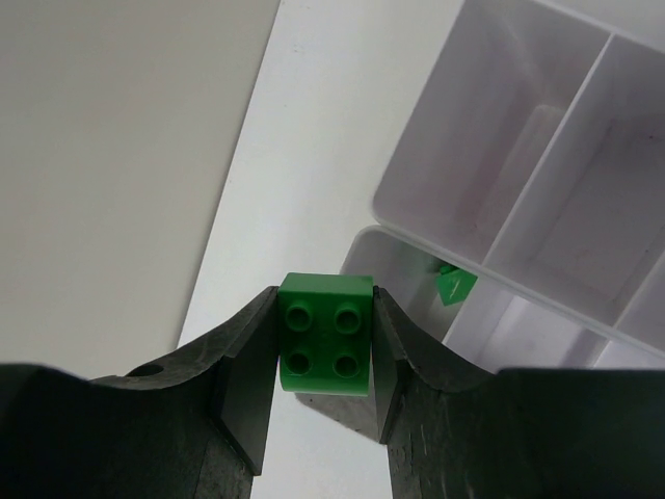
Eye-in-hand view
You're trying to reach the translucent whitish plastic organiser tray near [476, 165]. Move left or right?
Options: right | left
right

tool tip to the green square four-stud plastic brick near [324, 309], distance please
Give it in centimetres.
1.8 centimetres.

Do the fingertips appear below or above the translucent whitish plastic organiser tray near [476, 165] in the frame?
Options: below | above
below

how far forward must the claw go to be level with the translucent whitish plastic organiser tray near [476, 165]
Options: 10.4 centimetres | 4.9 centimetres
10.4 centimetres

